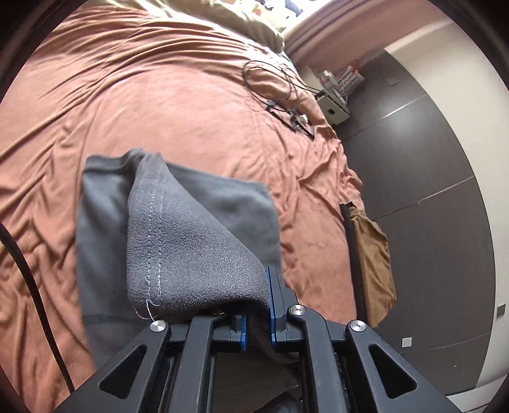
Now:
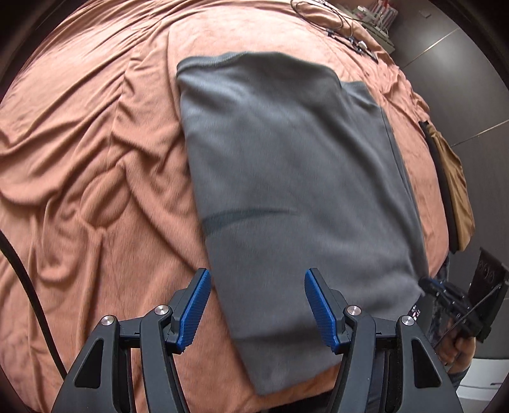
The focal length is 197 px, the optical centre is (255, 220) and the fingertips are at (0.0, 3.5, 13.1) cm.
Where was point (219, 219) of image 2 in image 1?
[90, 318]
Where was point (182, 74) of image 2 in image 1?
[84, 175]
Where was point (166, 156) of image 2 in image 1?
[64, 255]
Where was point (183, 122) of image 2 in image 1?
[76, 229]
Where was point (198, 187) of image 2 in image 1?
[80, 290]
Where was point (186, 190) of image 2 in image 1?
[75, 286]
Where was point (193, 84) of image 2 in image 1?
[88, 192]
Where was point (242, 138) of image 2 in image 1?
[111, 256]
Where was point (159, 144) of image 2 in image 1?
[60, 244]
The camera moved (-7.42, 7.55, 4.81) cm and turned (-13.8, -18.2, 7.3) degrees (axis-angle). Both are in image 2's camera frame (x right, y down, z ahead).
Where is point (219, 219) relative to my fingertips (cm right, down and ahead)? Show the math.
Same point in image 1: (90, 318)
Lens distortion: too large to triangulate
Depth by eye ≈ 13.9 cm
Right of the camera = (x - centre x) × depth / focal length = (219 - 255) × 13.9 / 197 = -2.5 cm
Down from the camera = (y - centre y) × depth / focal length = (219 - 220) × 13.9 / 197 = -0.1 cm
Offset = (right, down, depth) - fingertips = (-2.5, -0.1, 13.9) - (0.0, 3.5, 13.1) = (-2.5, -3.6, 0.8) cm
Would the fingertips close on that exact spot? no
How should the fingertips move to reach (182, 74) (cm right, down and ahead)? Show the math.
Same point in image 1: (84, 175)
Lens distortion: too large to triangulate
Depth by eye ≈ 14.9 cm
Right of the camera ≈ -7.4 cm
Down from the camera ≈ -14.9 cm
Offset = (right, down, depth) - fingertips = (-7.4, -14.9, 14.9) - (0.0, 3.5, 13.1) = (-7.4, -18.4, 1.8) cm
Would the fingertips close on that exact spot? no
